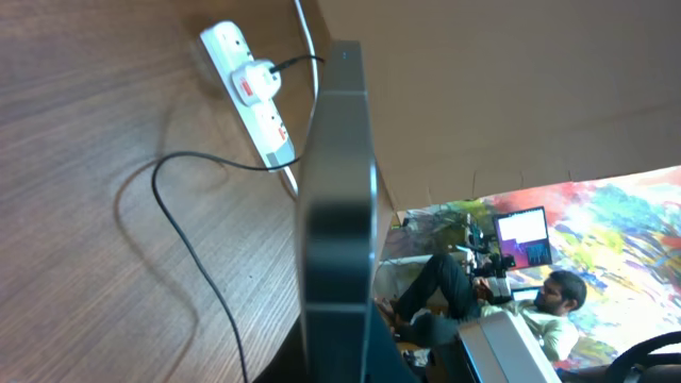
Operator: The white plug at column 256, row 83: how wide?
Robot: 0.058 metres.
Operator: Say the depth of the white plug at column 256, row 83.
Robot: 0.429 metres.
